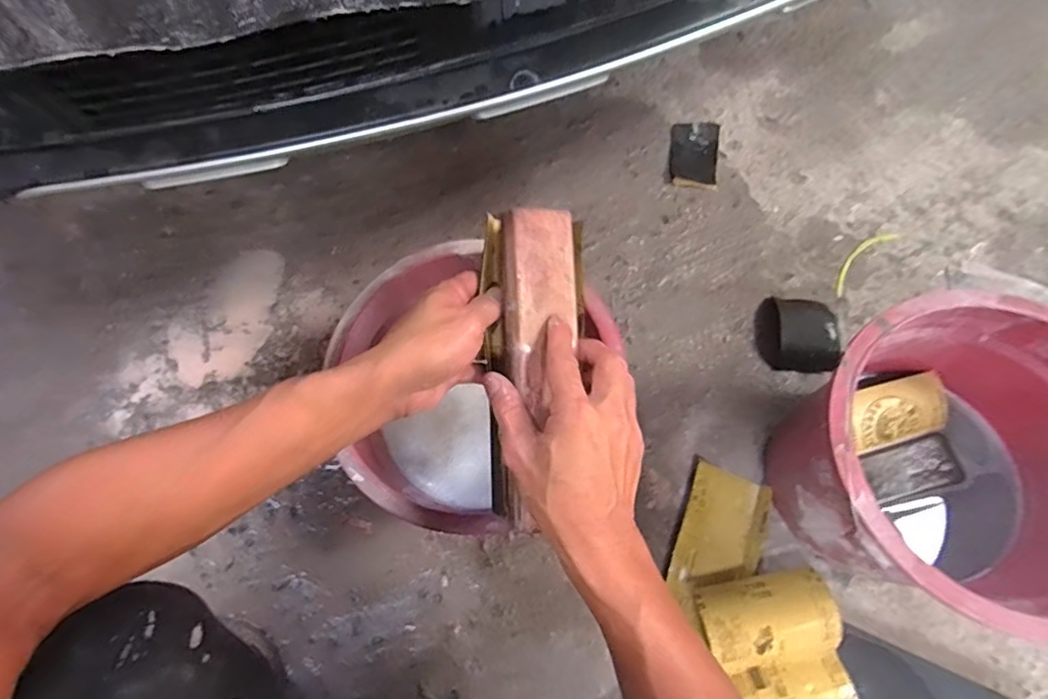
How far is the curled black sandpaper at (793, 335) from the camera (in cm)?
70.7
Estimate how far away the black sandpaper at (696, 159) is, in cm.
83.8
